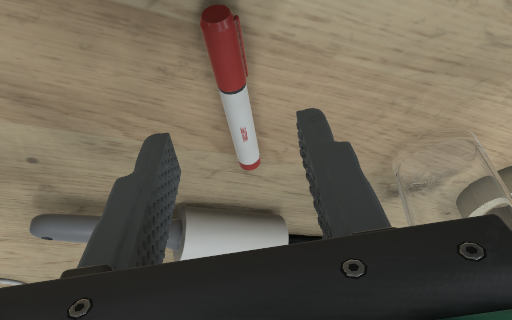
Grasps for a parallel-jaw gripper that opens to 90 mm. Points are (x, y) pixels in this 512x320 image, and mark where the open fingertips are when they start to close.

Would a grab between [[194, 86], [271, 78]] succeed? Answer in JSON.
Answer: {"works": true}

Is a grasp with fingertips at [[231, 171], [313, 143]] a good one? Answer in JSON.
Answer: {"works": false, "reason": "slips"}

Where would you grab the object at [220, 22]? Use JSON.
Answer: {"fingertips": [[206, 103], [266, 93]]}

